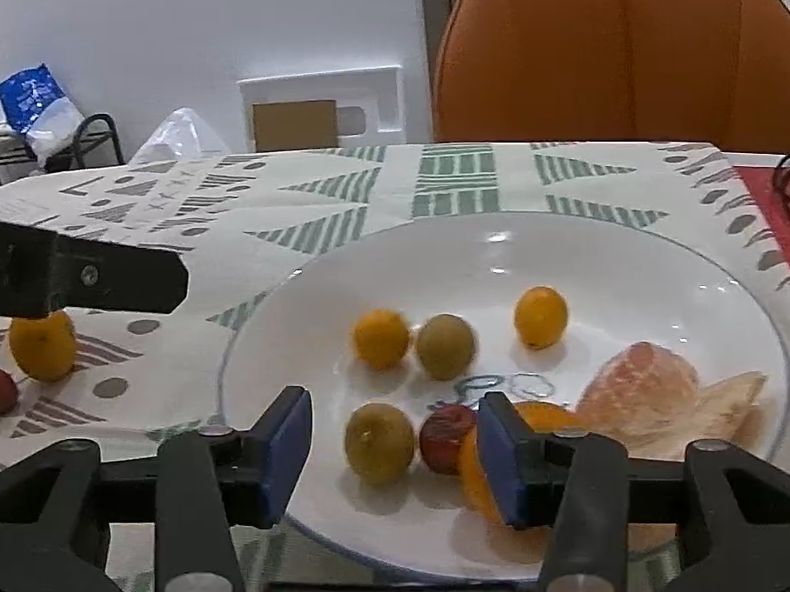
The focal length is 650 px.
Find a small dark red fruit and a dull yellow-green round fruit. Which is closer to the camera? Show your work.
Small dark red fruit: at (445, 435), depth ≈ 21.0 cm
Dull yellow-green round fruit: at (445, 346), depth ≈ 25.7 cm
Comparison: 21.0 < 25.7
Answer: small dark red fruit
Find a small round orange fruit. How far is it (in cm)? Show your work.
Location: (382, 337)
Edges: (381, 309), (381, 371)
Span in the image = 371 - 309 = 62 px
Real span ≈ 2.6 cm
Distance = focal length · real span / span in the image = 650 · 2.6 / 62 = 27.3 cm
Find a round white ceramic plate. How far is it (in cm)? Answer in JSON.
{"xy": [704, 275], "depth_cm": 25.6}
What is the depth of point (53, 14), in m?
1.780
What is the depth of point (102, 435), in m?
0.256
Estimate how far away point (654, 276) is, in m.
0.271
